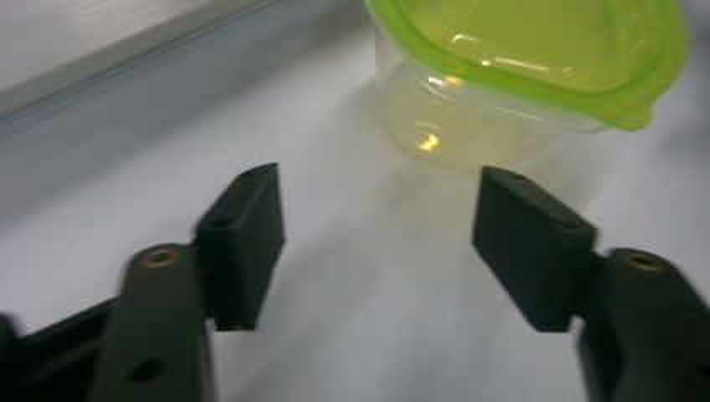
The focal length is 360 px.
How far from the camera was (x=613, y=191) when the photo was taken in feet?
0.54

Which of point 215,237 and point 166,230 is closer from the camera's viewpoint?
point 215,237

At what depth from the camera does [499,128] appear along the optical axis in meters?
0.17

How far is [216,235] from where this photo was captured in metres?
0.07

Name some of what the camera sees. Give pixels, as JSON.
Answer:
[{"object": "tub", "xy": [503, 82]}]

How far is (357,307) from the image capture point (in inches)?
4.94

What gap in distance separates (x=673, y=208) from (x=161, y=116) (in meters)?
0.23

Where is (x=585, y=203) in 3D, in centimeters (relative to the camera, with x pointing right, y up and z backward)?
(10.1, -0.1, -15.8)

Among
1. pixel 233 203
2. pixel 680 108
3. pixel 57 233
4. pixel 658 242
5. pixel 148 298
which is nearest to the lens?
pixel 148 298

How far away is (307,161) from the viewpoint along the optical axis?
0.493 ft

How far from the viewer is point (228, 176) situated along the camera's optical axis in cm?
14.3

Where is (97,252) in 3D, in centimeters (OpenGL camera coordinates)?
(-8.8, -1.7, -12.3)

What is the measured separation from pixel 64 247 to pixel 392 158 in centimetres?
12.5

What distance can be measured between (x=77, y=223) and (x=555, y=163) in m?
0.20

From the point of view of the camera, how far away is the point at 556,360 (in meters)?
0.12

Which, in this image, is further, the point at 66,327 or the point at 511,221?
the point at 511,221

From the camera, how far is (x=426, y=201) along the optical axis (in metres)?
0.15

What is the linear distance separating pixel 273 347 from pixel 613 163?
17.1 cm
